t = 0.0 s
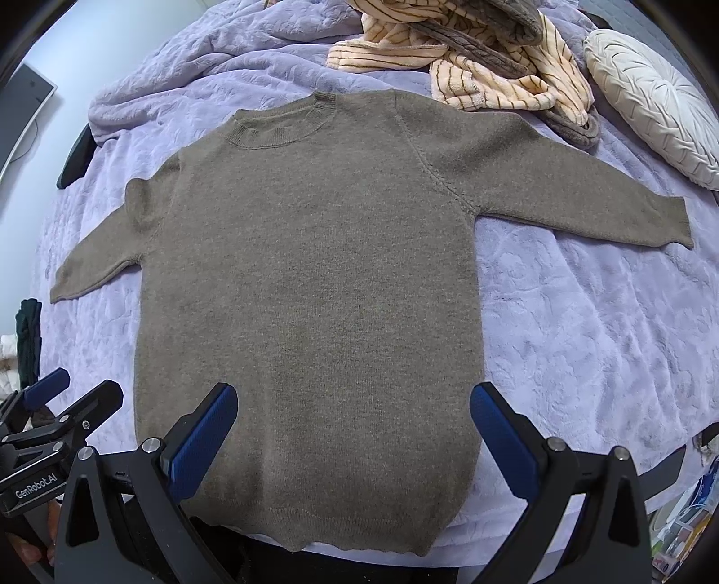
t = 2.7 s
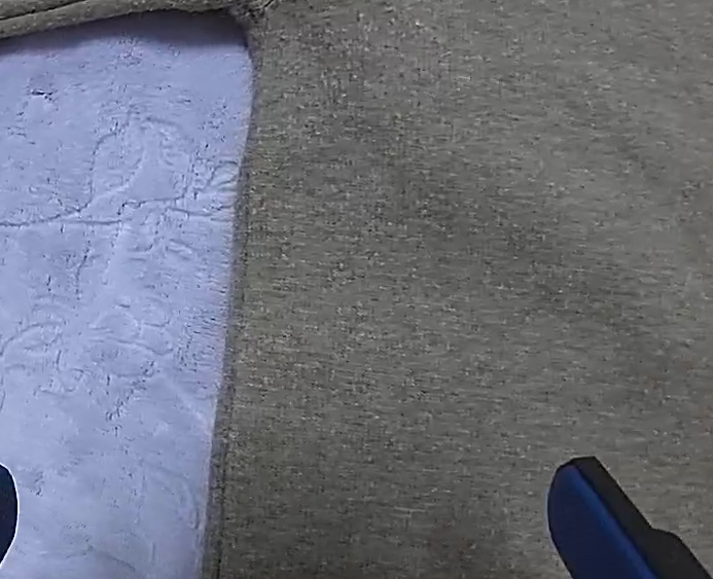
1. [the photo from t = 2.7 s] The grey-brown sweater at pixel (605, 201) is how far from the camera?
0.167 m
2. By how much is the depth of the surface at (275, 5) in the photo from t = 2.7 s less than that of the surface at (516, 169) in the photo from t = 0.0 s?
0.047 m
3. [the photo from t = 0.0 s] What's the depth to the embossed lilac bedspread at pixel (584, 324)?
0.180 m
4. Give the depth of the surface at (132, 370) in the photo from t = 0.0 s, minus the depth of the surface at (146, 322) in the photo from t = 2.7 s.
0.069 m
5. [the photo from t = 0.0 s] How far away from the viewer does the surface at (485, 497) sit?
0.169 m
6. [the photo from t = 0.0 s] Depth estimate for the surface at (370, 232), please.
0.228 m
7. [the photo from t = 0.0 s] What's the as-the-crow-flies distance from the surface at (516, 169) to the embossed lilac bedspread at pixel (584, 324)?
0.157 m
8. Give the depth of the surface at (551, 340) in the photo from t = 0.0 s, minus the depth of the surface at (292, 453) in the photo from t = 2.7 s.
0.026 m
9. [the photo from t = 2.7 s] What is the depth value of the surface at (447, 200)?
0.165 m
